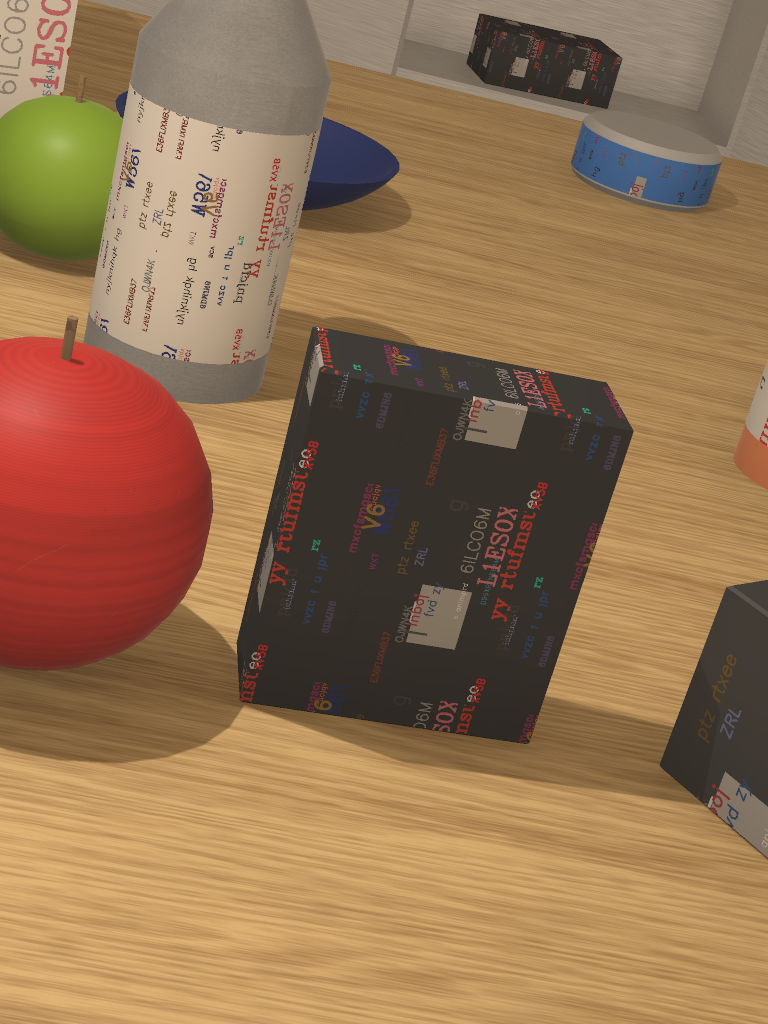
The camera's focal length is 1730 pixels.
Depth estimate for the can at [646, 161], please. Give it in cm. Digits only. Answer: 98.3
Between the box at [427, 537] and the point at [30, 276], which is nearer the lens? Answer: box at [427, 537]
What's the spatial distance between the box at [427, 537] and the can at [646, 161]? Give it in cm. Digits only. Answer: 62.0
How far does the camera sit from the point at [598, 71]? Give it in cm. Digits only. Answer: 199.7
